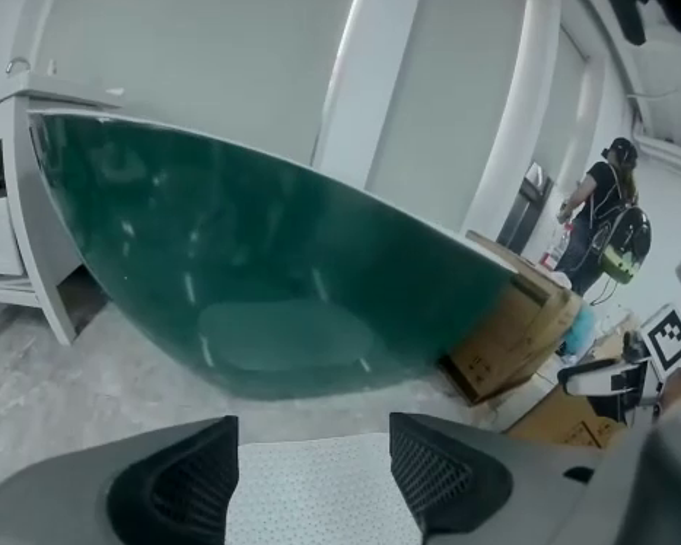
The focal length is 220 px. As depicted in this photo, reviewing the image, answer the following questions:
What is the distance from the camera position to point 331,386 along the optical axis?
57.3cm

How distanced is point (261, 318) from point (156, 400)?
0.440 metres

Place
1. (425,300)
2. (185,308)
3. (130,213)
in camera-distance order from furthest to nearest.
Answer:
(425,300), (185,308), (130,213)

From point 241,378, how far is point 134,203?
416 mm

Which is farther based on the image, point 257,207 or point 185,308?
point 185,308

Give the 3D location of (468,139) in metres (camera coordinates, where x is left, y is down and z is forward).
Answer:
(-0.732, -0.774, 1.121)

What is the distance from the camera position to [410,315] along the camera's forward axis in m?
0.430

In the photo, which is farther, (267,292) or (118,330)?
(118,330)

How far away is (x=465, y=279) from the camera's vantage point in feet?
1.375

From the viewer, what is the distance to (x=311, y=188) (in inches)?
8.93

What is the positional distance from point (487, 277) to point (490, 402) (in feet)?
2.324

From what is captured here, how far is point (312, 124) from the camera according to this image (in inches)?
35.35

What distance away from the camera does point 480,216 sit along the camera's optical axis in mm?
1269

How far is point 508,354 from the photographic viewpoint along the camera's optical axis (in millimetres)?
642

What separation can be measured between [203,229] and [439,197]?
1323 millimetres

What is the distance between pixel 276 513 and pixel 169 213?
56.3 cm

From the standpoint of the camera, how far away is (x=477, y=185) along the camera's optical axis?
1269mm

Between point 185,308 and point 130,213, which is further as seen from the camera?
point 185,308

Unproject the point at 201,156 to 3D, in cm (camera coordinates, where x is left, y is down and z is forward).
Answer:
(12.2, -11.2, 17.2)

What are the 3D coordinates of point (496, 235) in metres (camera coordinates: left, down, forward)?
(-0.951, -0.253, 1.238)

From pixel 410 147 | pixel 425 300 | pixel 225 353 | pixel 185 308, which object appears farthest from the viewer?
pixel 410 147

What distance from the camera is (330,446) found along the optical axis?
0.452 metres

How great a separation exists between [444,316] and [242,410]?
55.9cm
